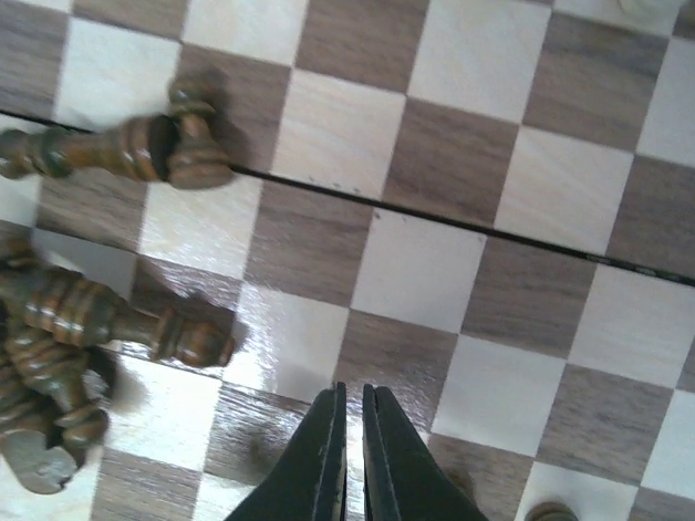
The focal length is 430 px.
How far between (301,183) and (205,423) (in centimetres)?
7.4

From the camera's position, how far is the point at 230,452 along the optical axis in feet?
0.412

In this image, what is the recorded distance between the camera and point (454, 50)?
4.37 inches

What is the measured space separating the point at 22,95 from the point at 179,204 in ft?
0.170

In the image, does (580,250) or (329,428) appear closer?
(329,428)

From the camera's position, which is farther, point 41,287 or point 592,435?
point 592,435

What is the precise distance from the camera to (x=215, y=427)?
0.409ft

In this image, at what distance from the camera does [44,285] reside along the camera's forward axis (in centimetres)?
10.0

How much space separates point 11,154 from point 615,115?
0.153 meters

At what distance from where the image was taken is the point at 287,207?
11.6 centimetres

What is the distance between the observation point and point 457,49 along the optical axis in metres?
0.111

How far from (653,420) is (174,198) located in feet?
0.478

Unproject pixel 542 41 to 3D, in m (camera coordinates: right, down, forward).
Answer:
(0.050, -0.056, 0.110)

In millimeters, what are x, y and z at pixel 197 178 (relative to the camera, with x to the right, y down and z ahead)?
(-36, -20, 103)

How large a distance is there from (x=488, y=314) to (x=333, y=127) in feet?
0.214

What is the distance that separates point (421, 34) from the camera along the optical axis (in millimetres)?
111

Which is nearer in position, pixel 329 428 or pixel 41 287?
pixel 329 428

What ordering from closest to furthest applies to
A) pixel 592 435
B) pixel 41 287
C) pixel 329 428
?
pixel 329 428
pixel 41 287
pixel 592 435

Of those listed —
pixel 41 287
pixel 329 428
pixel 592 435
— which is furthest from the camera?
pixel 592 435

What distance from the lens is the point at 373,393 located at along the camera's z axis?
87mm

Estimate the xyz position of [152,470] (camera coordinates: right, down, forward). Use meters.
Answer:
(-0.058, 0.063, 0.127)

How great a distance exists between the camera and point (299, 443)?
6.7 cm

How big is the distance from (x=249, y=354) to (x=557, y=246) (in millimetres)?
89
